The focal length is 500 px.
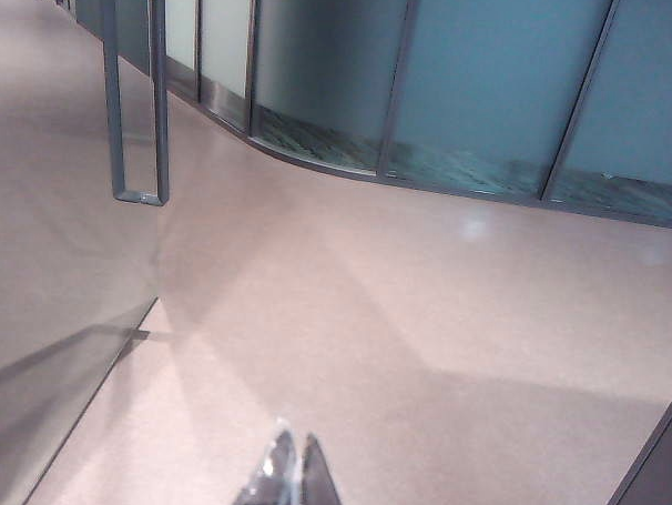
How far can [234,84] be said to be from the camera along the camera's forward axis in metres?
3.225

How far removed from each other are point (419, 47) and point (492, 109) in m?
0.543

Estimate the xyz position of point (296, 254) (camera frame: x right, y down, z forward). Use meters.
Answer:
(-0.160, 0.009, 2.047)

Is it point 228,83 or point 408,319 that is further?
point 228,83

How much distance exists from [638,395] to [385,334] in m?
0.814

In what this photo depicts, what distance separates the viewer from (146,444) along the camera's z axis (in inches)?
45.23

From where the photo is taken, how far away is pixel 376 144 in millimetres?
2979

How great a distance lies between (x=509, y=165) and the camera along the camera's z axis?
299.6cm

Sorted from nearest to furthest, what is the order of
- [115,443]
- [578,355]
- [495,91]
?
[115,443] < [578,355] < [495,91]

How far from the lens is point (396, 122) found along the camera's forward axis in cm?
289.6

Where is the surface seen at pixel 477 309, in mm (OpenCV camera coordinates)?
(536, 215, 1901)

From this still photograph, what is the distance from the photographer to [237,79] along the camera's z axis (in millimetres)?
3170

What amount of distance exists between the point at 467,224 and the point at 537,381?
120.3 centimetres

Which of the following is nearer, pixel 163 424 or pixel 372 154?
pixel 163 424

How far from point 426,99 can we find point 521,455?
2.055m

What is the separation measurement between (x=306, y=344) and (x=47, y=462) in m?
0.730

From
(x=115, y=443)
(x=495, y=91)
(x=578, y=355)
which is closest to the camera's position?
(x=115, y=443)

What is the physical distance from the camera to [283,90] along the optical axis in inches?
115.91

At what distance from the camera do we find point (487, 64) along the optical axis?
2.705m

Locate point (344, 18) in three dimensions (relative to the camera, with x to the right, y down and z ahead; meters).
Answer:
(0.044, -1.226, 2.645)

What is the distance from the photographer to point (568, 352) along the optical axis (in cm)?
173.5

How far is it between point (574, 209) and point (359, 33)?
1.665 meters

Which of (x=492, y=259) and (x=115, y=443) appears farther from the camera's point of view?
(x=492, y=259)
